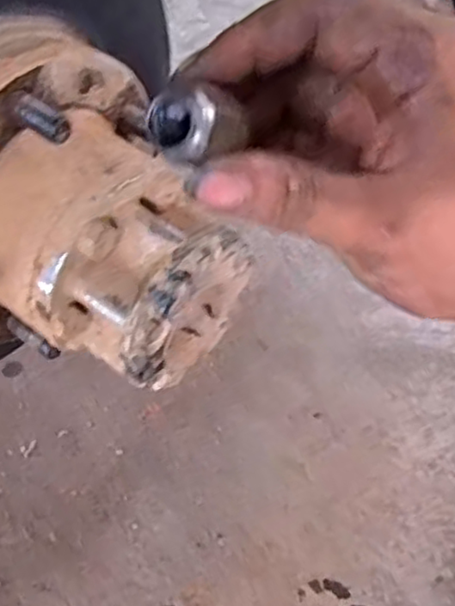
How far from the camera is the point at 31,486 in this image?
0.74m

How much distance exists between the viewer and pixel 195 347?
341 mm

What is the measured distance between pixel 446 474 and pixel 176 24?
3.450ft

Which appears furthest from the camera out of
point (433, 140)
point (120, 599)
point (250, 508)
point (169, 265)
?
point (250, 508)

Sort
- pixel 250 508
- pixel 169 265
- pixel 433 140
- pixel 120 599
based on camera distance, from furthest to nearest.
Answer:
pixel 250 508, pixel 120 599, pixel 169 265, pixel 433 140

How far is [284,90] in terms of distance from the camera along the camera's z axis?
0.761ft

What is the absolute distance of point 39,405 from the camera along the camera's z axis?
81.1 centimetres

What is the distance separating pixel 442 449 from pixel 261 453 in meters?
0.21

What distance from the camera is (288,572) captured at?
69.7 cm

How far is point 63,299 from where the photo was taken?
306 mm

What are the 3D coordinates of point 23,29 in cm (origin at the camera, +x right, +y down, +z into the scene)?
(-9.7, -13.0, 32.1)

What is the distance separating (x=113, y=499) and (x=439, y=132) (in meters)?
0.64

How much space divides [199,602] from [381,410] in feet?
1.05

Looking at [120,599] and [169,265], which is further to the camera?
[120,599]

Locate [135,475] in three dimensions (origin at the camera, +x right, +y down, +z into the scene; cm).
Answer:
(-10.8, 20.2, 76.0)

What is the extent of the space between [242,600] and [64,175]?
0.53 metres

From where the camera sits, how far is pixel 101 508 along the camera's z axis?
73.0 centimetres

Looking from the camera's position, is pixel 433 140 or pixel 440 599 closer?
pixel 433 140

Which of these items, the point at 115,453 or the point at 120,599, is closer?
the point at 120,599

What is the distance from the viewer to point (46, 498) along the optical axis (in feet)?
2.41

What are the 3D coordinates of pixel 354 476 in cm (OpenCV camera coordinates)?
(14.6, 20.1, 77.1)

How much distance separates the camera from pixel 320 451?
31.13 inches

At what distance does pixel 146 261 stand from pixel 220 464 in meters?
0.52
